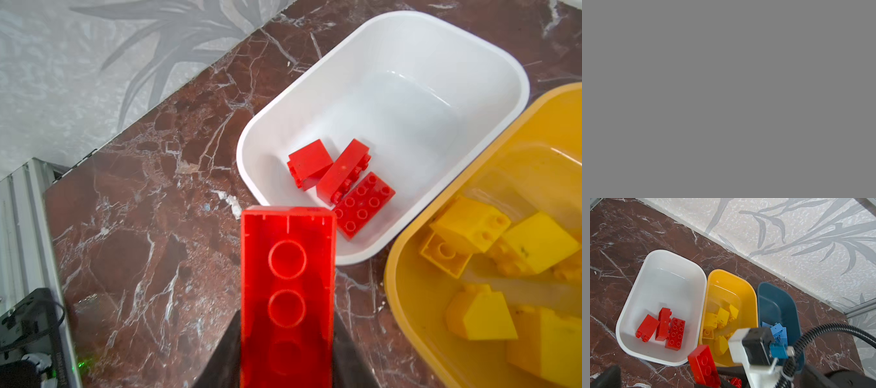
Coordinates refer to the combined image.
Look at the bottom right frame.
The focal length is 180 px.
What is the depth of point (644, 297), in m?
0.445
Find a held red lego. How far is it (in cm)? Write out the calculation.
Pixel: (704, 367)
Opposite edges: (692, 372), (715, 365)
Size in pixels = √((715 − 692)² + (372 − 365)²) = 24 px
True size ≈ 3.6 cm
Distance from the camera = focal length × true size / size in pixels = 180 × 3.6 / 24 = 27.0 cm
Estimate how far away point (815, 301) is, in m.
0.795
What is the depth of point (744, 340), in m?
0.192
